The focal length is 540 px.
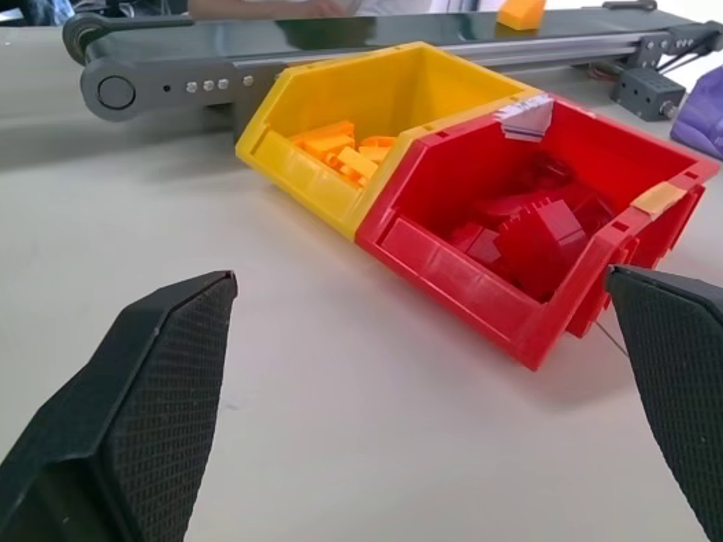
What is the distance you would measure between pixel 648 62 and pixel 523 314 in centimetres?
54.7

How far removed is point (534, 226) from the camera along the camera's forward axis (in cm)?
26.7

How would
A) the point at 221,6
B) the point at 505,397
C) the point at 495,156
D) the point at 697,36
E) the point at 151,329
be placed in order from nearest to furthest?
the point at 151,329 < the point at 505,397 < the point at 495,156 < the point at 697,36 < the point at 221,6

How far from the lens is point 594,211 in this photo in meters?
0.318

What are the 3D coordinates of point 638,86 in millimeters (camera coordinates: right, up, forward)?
(290, 193, 553)

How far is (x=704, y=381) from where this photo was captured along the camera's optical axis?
7.3cm

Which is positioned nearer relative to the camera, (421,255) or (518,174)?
(421,255)

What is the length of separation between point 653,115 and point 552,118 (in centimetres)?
27.8

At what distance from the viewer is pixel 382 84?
40.2 cm

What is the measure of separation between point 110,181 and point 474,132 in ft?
0.776

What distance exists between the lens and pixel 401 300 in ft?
0.940

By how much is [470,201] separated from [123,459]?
0.285 m

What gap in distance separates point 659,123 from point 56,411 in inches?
24.72

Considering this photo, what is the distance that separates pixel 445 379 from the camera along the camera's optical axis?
247 mm

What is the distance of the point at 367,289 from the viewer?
0.953 feet

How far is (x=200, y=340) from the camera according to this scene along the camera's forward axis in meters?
0.084

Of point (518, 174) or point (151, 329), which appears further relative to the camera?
point (518, 174)

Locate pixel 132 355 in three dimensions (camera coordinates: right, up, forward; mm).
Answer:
(-29, -11, 69)

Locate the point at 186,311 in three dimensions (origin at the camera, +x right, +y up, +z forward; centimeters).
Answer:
(-2.6, -0.6, 8.0)

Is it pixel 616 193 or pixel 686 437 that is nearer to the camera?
pixel 686 437

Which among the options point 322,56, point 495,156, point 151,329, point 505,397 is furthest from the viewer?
point 322,56

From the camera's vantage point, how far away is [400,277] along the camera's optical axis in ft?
0.992

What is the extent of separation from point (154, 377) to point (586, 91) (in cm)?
64.3
